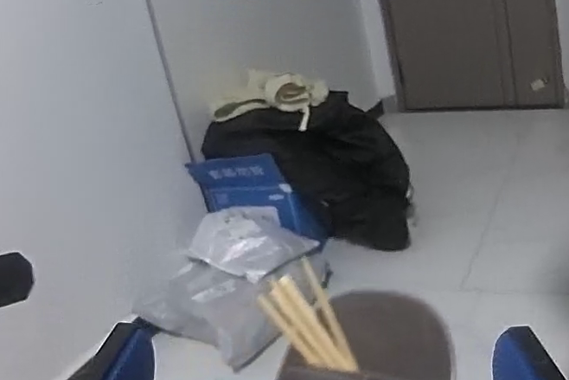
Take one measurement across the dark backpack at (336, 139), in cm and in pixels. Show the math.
True size ≈ 28.7 cm
Edge pixels: (301, 197), (356, 107)
Apparent size = √((356 - 301)² + (197 - 107)²) = 105 px
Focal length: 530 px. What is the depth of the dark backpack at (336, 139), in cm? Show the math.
Distance from the camera = focal length × true size / apparent size = 530 × 28.7 / 105 = 144.9 cm
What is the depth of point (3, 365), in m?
0.960
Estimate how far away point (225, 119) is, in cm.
148.9
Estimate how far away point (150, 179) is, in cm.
136.6
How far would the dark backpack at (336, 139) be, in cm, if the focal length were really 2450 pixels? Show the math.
Distance from the camera = focal length × true size / apparent size = 2450 × 28.7 / 105 = 669.7 cm
